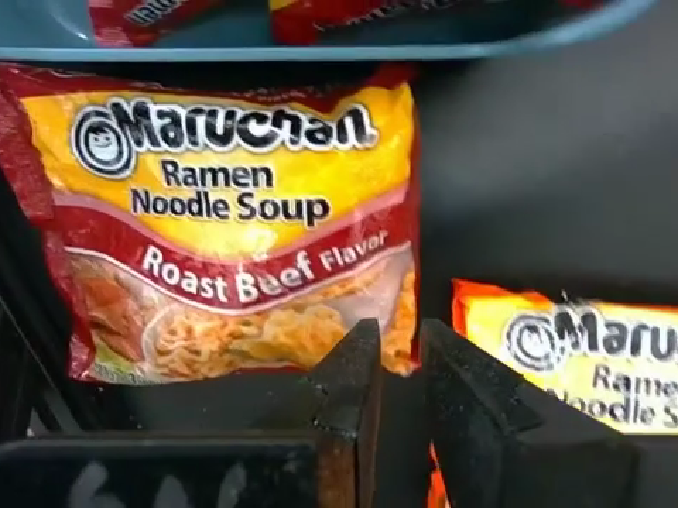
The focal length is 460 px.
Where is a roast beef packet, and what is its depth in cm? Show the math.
Position in the image: (228, 225)
Edges: (37, 224), (417, 224)
Size in pixels = 417 − 37 = 380 px
True size ≈ 13.8 cm
Depth = focal length × true size ÷ size in pixels = 460 × 13.8 ÷ 380 = 16.7 cm
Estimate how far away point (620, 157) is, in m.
0.175
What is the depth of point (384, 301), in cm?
16.5
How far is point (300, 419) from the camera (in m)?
0.061
